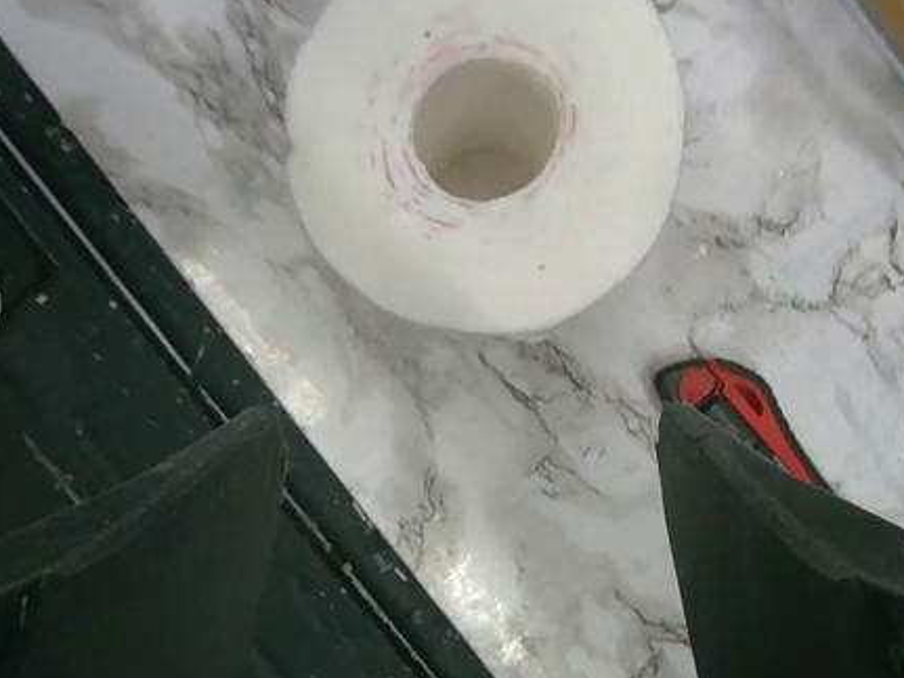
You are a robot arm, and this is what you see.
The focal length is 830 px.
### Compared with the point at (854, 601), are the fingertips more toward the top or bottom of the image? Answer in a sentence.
The fingertips are nearer the top of the image than the point at (854, 601).

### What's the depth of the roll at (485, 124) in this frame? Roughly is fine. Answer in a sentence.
I'd say 0.25m.

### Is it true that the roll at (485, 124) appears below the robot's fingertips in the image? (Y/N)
N.

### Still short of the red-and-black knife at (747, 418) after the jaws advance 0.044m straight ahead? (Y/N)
Y

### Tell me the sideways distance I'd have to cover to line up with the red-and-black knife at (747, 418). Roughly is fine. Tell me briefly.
Looks like 0.10m right.

